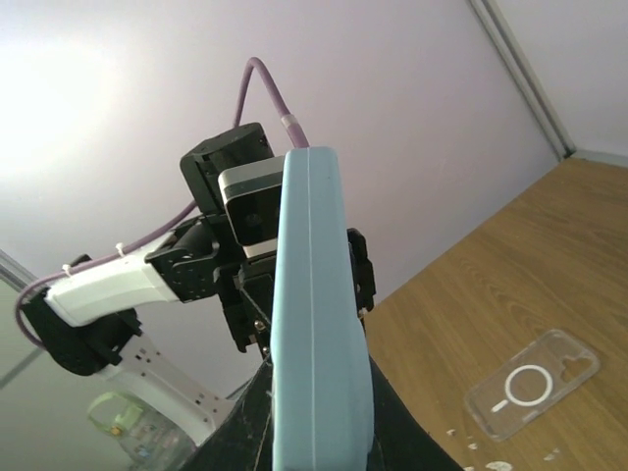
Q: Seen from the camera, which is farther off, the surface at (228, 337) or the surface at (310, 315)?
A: surface at (228, 337)
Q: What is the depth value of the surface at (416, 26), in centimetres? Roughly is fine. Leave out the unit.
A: 69
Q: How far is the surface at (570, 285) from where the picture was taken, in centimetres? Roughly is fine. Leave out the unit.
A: 53
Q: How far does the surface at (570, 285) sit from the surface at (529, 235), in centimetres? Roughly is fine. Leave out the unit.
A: 15
